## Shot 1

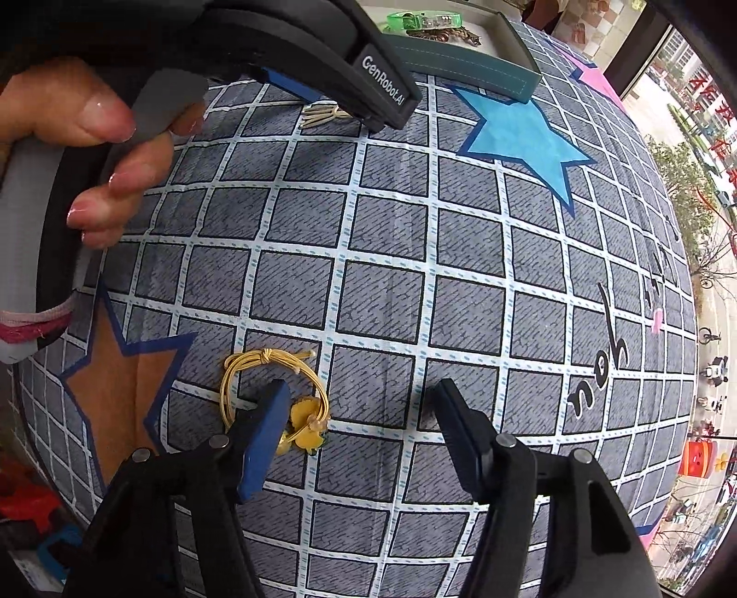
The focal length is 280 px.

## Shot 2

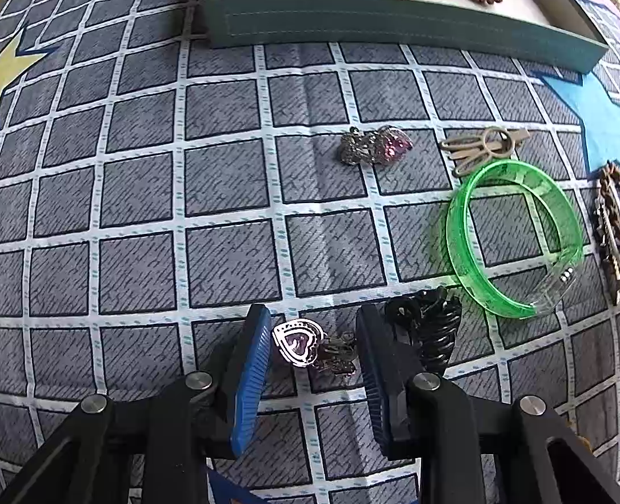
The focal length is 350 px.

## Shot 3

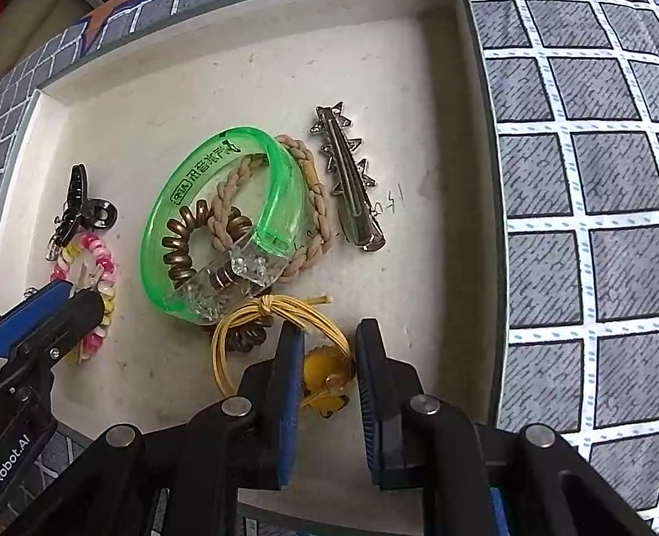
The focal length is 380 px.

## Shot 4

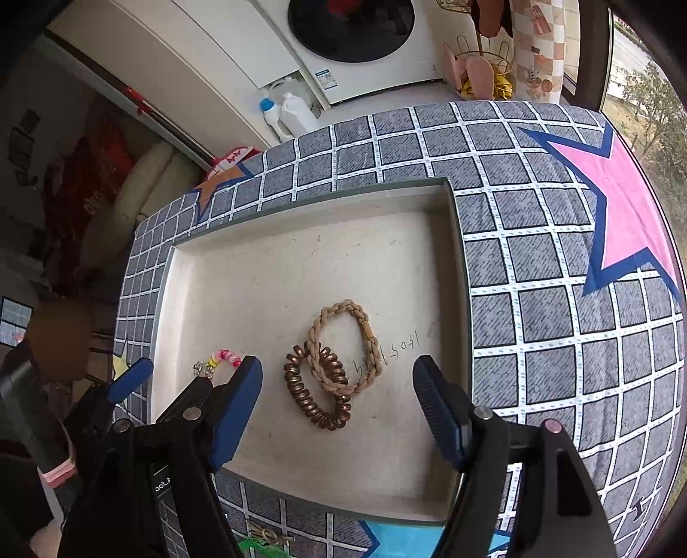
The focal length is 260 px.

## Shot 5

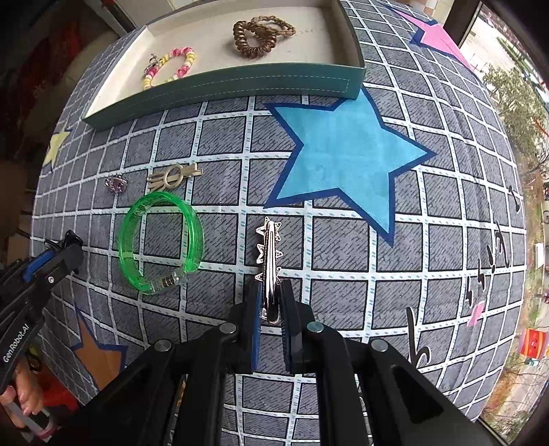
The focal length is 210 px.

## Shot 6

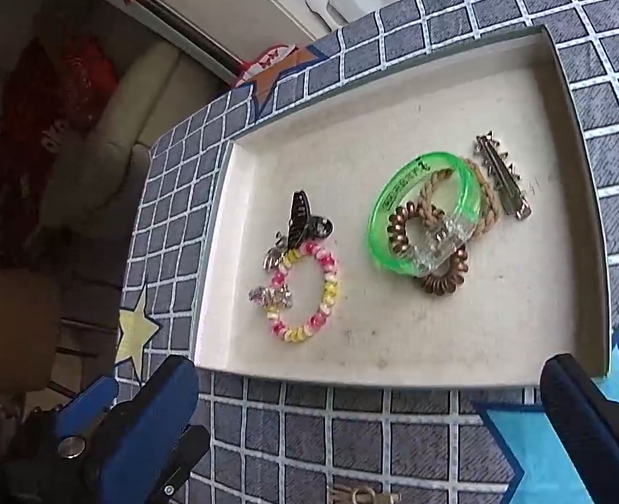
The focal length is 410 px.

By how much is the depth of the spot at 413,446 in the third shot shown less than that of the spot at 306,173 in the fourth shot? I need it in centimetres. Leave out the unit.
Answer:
17.4
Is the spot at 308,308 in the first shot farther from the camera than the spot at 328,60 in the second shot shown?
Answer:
No
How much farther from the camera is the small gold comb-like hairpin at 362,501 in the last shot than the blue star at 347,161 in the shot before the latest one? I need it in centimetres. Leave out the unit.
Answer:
8.8
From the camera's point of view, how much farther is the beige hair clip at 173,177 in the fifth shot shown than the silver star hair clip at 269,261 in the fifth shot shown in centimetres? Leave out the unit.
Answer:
2.2
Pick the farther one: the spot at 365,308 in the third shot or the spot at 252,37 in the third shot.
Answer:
spot at 252,37 in the third shot
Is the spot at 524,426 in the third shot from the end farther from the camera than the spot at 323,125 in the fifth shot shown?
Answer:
No
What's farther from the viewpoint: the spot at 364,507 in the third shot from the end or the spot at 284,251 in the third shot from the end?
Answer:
spot at 284,251 in the third shot from the end
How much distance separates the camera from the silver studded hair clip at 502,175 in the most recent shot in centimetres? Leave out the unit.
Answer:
21.4
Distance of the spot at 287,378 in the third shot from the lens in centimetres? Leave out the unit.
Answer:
9.0
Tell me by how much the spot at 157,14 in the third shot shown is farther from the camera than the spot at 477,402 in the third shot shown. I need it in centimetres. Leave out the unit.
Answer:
9.8
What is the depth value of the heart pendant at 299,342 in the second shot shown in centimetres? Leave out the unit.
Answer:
12.9
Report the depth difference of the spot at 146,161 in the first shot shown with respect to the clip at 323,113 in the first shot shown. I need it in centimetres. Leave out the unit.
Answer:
-9.1
